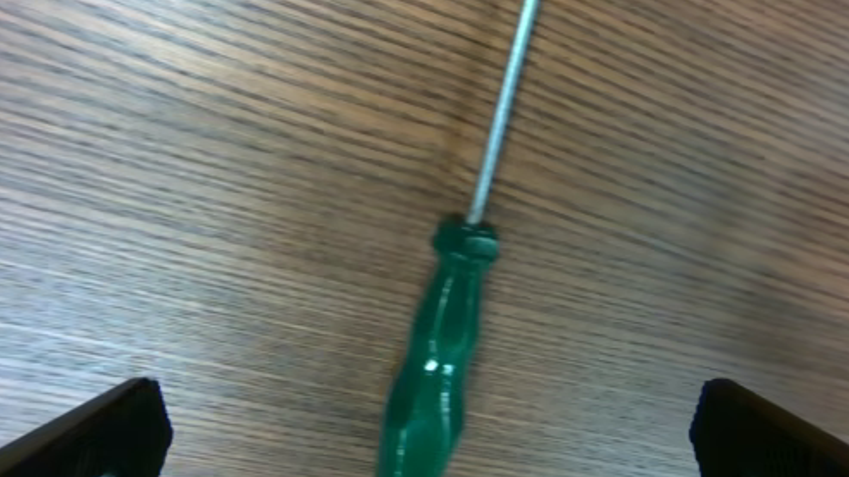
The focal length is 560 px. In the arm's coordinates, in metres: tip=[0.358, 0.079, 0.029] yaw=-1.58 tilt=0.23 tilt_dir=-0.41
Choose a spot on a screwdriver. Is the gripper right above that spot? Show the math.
Screwdriver: pixel (424, 410)
Where the gripper would land: (419, 328)
Gap right in the picture: about 0.001 m
Gap up in the picture: about -0.018 m
Picture right, in the arm's axes = (cos(yaw), sin(yaw)) = (cos(-1.58), sin(-1.58)) = (-0.009, -1.000)
Picture up, in the arm's axes = (-sin(yaw), cos(yaw)) = (1.000, -0.009)
Move = gap right * picture right + gap up * picture up = 0.001 * (-0.009, -1.000) + (-0.018) * (1.000, -0.009) = (-0.018, -0.001) m
New position = tip + move = (0.358, 0.079) + (-0.018, -0.001) = (0.340, 0.078) m
Length of the move = sqrt((-0.018)^2 + (-0.001)^2) = 0.018 m
Lined up (within 0.02 m)? 0.018 < 0.02, so yes
